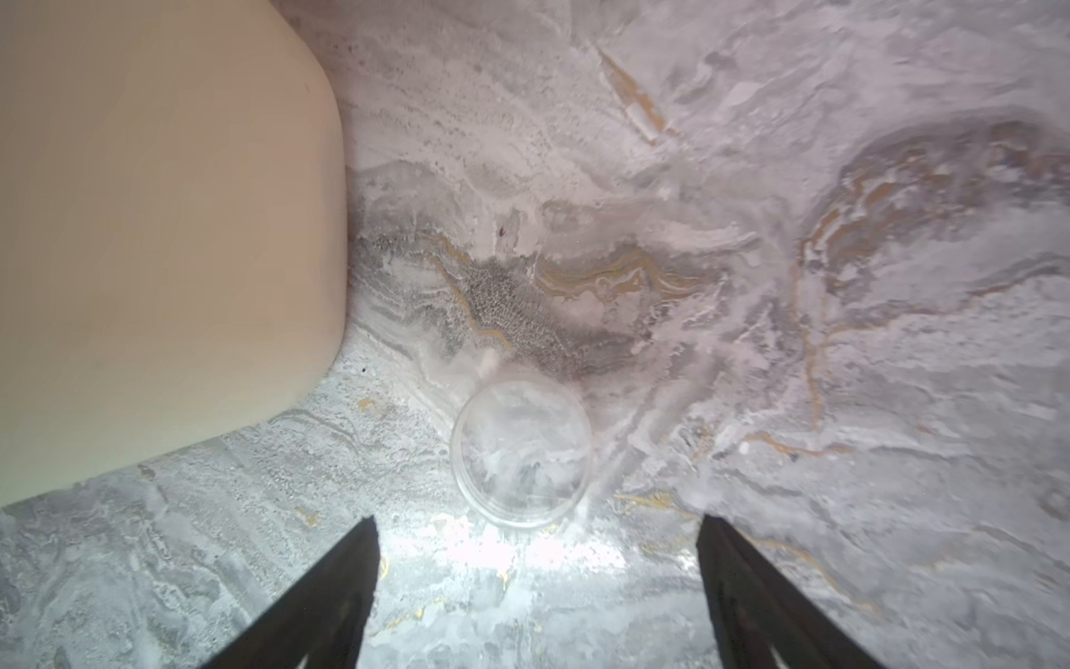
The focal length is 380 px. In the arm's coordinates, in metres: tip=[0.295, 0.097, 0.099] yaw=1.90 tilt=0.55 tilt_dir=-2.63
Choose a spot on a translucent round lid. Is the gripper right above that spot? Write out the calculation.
Translucent round lid: at (523, 452)
Going straight down, the gripper lands at: (557, 456)
Error right in the image ≈ -0.017 m
Error up in the image ≈ 0.000 m
Image right, in the arm's axes = (cos(yaw), sin(yaw)) = (cos(1.90), sin(1.90)) = (-0.323, 0.946)
Image up, in the arm's axes = (-sin(yaw), cos(yaw)) = (-0.946, -0.323)
Move = error right × image right + error up × image up = -0.017 × (-0.323, 0.946) + 0.000 × (-0.946, -0.323) = (0.005, -0.016) m
Goal = tip + move = (0.295, 0.097) + (0.005, -0.016) = (0.300, 0.081) m
Length of the move = √(0.005² + (-0.016)²) = 0.017 m
Lined up (within 0.02 m)? 0.017 < 0.02, so yes
